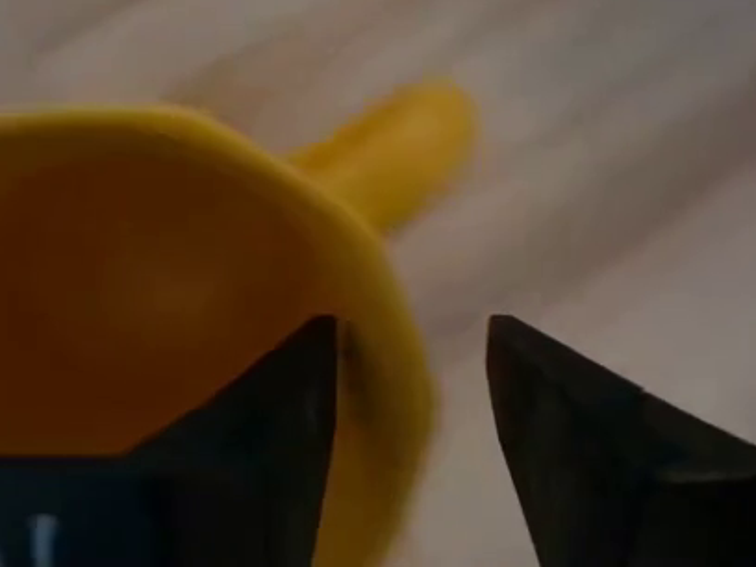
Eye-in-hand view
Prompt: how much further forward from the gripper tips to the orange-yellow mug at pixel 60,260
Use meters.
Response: 0.042 m

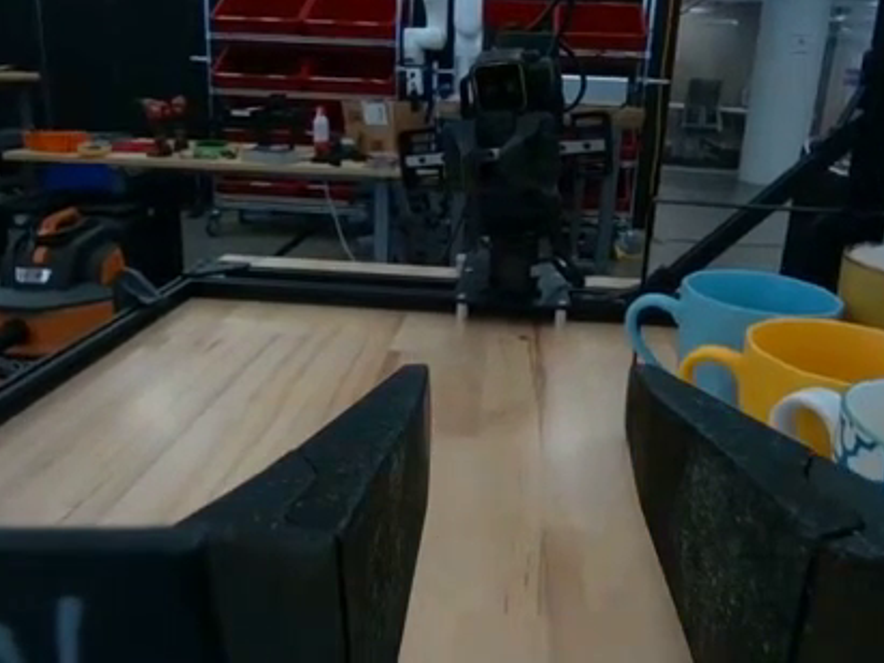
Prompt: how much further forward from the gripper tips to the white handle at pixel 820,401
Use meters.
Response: 0.142 m

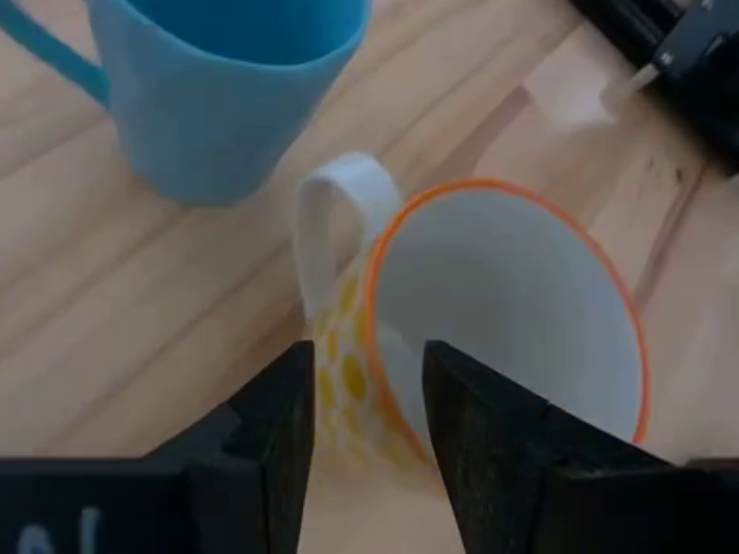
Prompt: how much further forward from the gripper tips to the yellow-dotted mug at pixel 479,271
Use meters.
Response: 0.051 m

